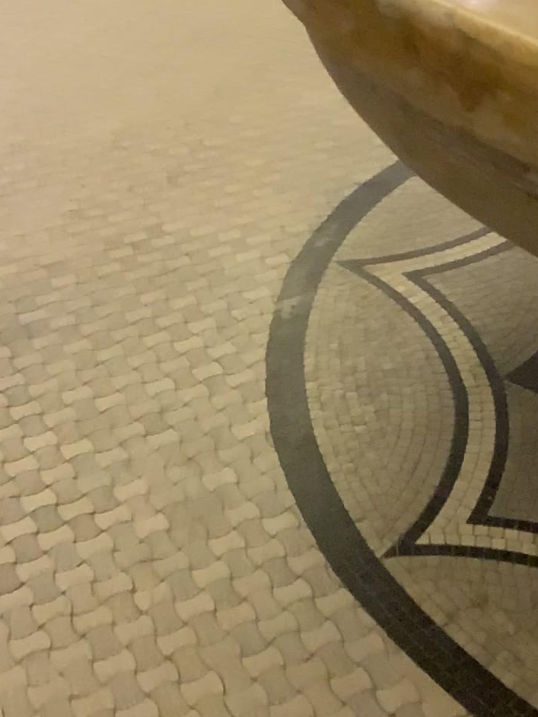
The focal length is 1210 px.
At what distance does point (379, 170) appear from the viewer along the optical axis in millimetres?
2407

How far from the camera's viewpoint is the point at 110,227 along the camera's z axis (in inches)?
88.7

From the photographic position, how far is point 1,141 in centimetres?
254

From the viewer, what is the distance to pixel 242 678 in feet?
4.70

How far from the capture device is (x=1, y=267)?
2157 mm

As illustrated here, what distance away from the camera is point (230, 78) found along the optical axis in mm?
2760

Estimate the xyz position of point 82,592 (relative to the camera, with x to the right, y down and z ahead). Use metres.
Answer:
(-0.24, 0.30, 1.55)

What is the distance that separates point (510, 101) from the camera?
0.94 metres

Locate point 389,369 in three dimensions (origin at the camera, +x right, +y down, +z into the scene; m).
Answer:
(0.19, 0.02, 1.89)

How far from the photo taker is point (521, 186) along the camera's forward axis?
1.07 meters

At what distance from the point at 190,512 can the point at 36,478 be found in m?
0.23

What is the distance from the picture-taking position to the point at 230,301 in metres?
2.05

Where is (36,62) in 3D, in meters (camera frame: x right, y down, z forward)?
(-0.54, -0.69, 2.85)
